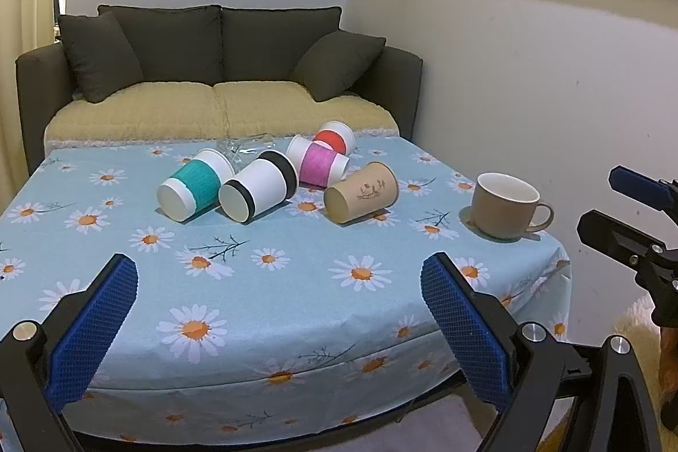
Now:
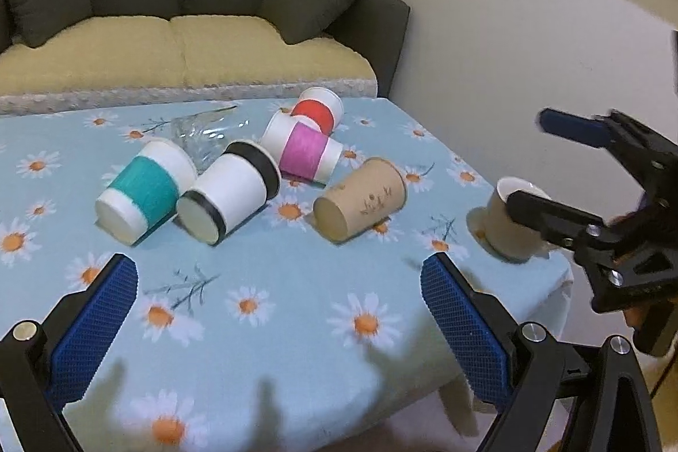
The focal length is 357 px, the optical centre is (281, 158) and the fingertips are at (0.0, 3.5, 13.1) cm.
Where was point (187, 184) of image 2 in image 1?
[227, 178]
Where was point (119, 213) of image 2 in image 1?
[177, 193]
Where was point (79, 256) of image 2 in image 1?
[141, 229]
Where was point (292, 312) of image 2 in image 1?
[302, 264]
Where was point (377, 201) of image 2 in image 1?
[371, 190]
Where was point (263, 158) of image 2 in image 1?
[285, 162]
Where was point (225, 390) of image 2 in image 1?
[244, 306]
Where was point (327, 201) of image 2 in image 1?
[332, 189]
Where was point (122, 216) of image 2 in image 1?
[179, 195]
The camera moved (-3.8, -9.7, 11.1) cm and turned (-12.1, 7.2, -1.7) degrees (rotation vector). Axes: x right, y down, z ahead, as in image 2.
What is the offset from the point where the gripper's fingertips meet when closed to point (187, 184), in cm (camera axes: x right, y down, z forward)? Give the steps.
Same point in image 1: (227, 178)
Lens distortion: small
Corrected for the turn = (227, 178) rotated by (12.1, -7.2, 1.7) degrees = (179, 99)
Shift in y = 99 − 184 = -85 px
Pixels from centre = 99 − 158 = -59 px
Depth = (focal length × move down − pixels from centre × move ahead) / shift = (357 × (-9.7) − (-59) × 11.1) / (-85) = (-3462.9 − (-654.9)) / (-85) = -2808 / (-85) = 33.0 cm
Right of the camera ≈ -9.0 cm
Down from the camera ≈ 2.4 cm
Offset = (right, down, depth) − fingertips = (-9.0, 2.4, 33.0) − (0.0, 3.5, 13.1) = (-9.0, -1.1, 19.9) cm
Is that point where the fingertips would close? no
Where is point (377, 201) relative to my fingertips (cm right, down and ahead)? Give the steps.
Same point in image 1: (371, 190)
Lens distortion: small
Corrected for the turn = (371, 190) rotated by (12.1, -7.2, 1.7) degrees = (325, 116)
Shift in y = 116 − 201 = -85 px
Pixels from centre = 116 − 158 = -42 px
Depth = (focal length × move down − pixels from centre × move ahead) / shift = (357 × (-9.7) − (-42) × 11.1) / (-85) = (-3462.9 − (-466.2)) / (-85) = -2996.7 / (-85) = 35.3 cm
Right of the camera ≈ 9.7 cm
Down from the camera ≈ 4.4 cm
Offset = (right, down, depth) − fingertips = (9.7, 4.4, 35.3) − (0.0, 3.5, 13.1) = (9.7, 0.9, 22.2) cm
Is that point where the fingertips would close? no
